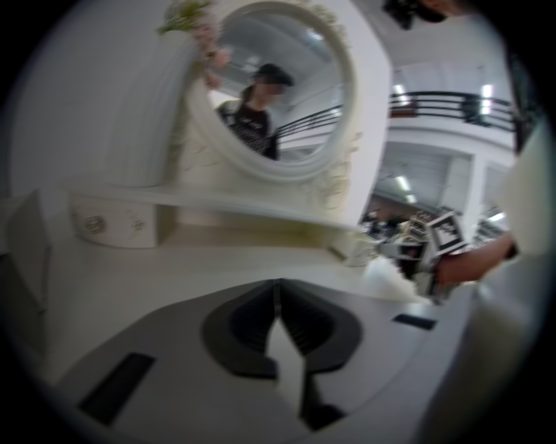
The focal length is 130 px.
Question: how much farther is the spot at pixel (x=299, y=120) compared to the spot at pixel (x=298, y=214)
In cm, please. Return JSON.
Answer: {"result_cm": 294.7}

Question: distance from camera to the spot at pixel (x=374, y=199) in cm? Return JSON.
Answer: {"result_cm": 487.2}

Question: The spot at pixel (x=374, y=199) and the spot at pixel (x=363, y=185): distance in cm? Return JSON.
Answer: {"result_cm": 583.1}

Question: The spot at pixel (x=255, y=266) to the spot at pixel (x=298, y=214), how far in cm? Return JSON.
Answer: {"result_cm": 12.7}

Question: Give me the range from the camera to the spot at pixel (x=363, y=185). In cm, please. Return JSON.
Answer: {"result_cm": 53.6}

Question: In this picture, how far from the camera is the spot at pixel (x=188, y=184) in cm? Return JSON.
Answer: {"result_cm": 23.7}

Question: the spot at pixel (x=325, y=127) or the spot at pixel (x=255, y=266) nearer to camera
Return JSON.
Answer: {"result": "spot at pixel (x=255, y=266)"}

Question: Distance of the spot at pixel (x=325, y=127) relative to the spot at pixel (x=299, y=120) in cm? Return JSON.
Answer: {"result_cm": 96.1}

